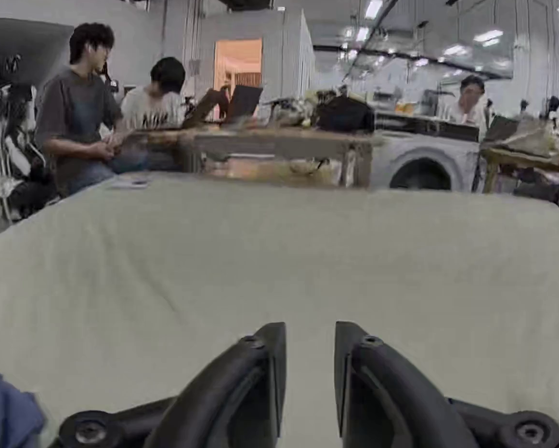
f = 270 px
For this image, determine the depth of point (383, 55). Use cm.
625.8 cm
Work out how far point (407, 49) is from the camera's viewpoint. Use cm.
614.3 cm
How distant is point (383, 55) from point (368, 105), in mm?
7002 mm
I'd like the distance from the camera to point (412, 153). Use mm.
1188 mm
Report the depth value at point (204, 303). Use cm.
37.1 cm
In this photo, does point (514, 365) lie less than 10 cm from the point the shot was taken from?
No
